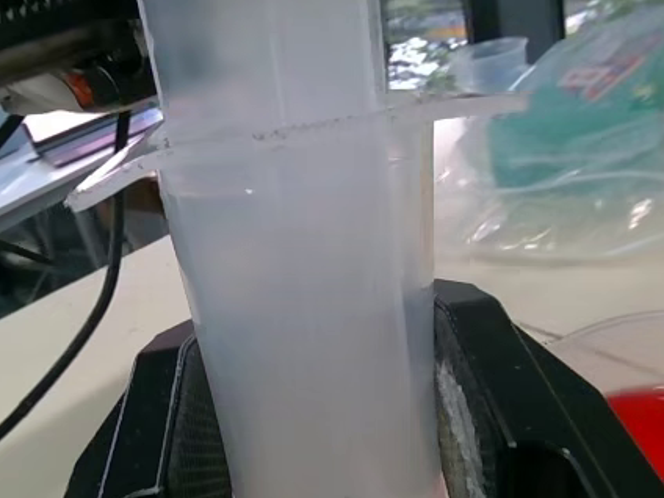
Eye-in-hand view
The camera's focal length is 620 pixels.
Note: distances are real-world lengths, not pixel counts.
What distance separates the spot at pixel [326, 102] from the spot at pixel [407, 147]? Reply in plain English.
Approximately 11 mm.

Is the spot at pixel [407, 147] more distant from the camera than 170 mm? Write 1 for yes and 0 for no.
0

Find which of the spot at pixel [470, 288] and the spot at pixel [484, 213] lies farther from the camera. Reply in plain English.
The spot at pixel [484, 213] is farther.

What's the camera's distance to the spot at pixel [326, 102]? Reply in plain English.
Estimated at 74 mm.

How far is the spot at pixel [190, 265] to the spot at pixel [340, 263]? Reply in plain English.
Best guess: 19 mm.

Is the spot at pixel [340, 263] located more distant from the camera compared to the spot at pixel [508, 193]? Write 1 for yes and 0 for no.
0

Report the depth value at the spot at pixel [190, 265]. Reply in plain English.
Roughly 77 mm from the viewpoint.

